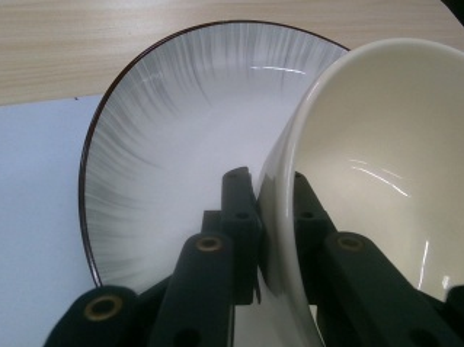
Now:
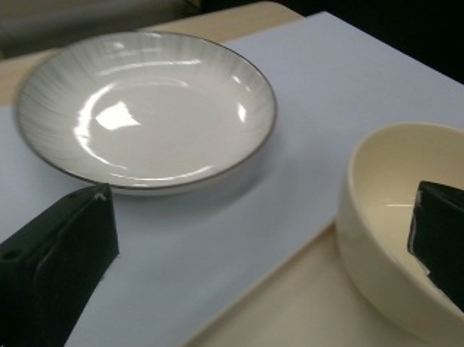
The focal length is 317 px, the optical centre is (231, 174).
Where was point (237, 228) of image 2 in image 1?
out of view
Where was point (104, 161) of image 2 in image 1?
hidden
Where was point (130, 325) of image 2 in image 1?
out of view
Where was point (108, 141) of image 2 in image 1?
hidden
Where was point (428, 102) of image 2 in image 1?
out of view
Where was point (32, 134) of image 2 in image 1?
[103, 231]
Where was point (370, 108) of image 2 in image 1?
out of view
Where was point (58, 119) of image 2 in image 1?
[143, 174]
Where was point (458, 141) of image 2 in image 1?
out of view
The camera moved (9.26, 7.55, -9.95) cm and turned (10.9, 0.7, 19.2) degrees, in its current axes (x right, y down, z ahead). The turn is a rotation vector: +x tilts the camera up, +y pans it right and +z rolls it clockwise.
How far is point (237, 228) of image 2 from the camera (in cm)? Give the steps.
In image 1: out of view, so can't triangulate
Depth ≈ 20.0 cm
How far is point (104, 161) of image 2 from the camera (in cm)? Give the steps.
In image 1: hidden, so can't triangulate
Depth ≈ 21.2 cm
